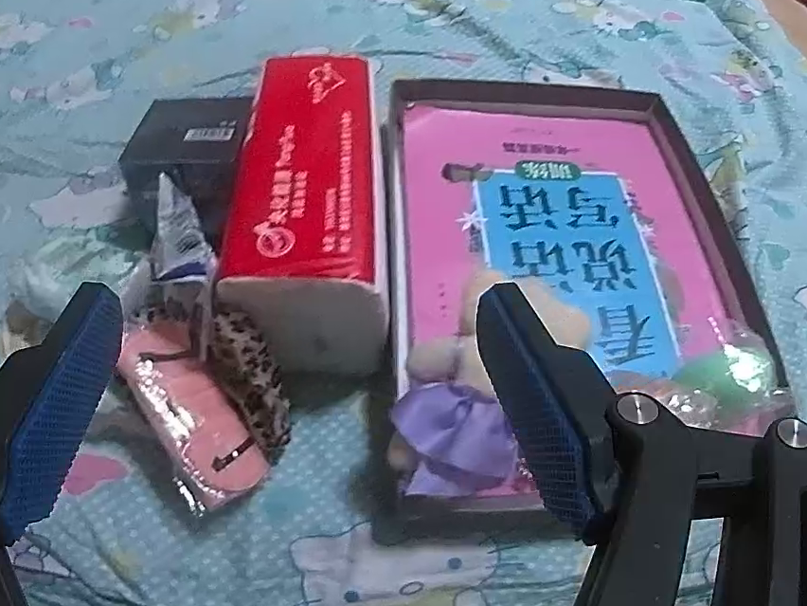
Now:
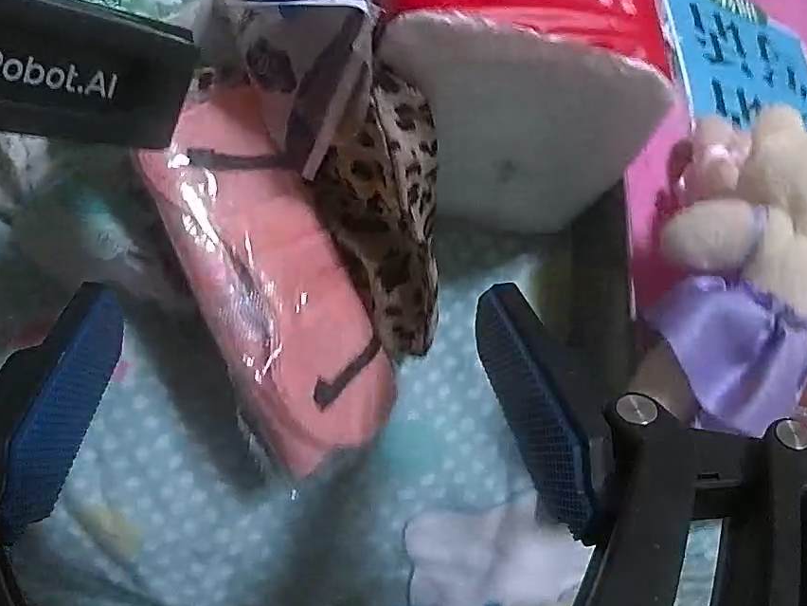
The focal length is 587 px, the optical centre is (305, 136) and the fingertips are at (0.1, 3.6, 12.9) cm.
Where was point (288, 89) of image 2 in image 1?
[184, 319]
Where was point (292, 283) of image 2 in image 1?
[197, 413]
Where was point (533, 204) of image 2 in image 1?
[345, 360]
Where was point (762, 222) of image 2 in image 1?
[462, 344]
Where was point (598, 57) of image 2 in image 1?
[321, 283]
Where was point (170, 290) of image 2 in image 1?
[142, 426]
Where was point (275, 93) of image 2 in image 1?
[179, 322]
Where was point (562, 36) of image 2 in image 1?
[299, 276]
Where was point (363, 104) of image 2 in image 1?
[213, 323]
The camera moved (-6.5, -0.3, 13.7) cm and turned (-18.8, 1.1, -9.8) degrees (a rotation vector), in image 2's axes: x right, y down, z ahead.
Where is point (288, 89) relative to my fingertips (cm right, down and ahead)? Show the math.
Same point in image 1: (184, 319)
Lens distortion: too large to triangulate
Depth ≈ 14.2 cm
Right of the camera = (x - centre x) · depth / focal length = (288 - 305) · 14.2 / 587 = -0.4 cm
Down from the camera = (y - centre y) · depth / focal length = (89 - 136) · 14.2 / 587 = -1.1 cm
Offset = (right, down, depth) - fingertips = (-0.4, -1.1, 14.2) - (0.1, 3.6, 12.9) = (-0.5, -4.7, 1.3) cm
Between the fingers? no
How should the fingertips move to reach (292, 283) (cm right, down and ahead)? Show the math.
Same point in image 1: (197, 413)
Lens distortion: too large to triangulate
Depth ≈ 13.2 cm
Right of the camera = (x - centre x) · depth / focal length = (292 - 305) · 13.2 / 587 = -0.3 cm
Down from the camera = (y - centre y) · depth / focal length = (283 - 136) · 13.2 / 587 = 3.3 cm
Offset = (right, down, depth) - fingertips = (-0.3, 3.3, 13.2) - (0.1, 3.6, 12.9) = (-0.4, -0.3, 0.3) cm
Between the fingers? yes
